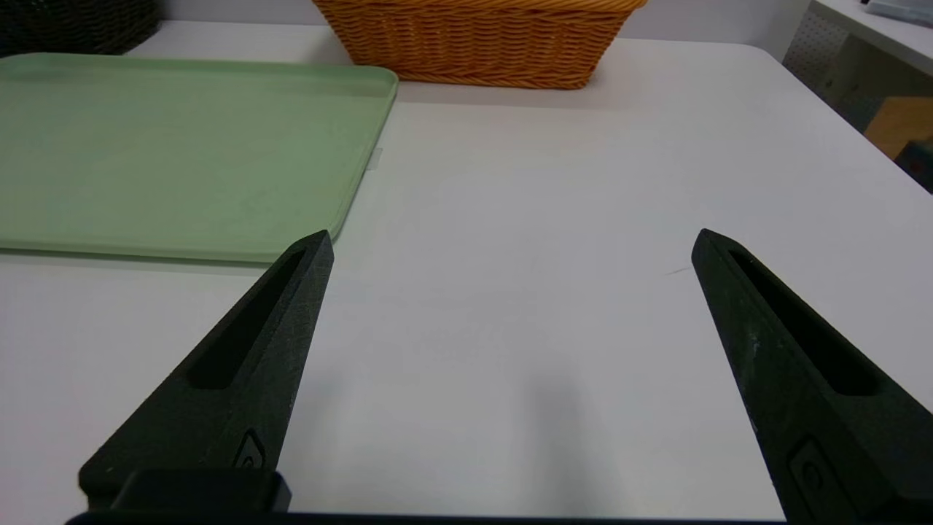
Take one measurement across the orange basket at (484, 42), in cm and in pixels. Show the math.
Real size ≈ 23.7 cm
Opposite edges: (342, 44), (609, 44)
Apparent size = 609 - 342 = 267 px
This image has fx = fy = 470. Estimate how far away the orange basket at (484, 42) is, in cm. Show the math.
Depth = focal length · real size / apparent size = 470 · 23.7 / 267 = 41.7 cm
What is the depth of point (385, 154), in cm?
35.6
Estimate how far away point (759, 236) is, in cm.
29.3
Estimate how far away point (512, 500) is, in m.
0.176
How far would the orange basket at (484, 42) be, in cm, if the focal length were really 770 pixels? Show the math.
Depth = focal length · real size / apparent size = 770 · 23.7 / 267 = 68.3 cm
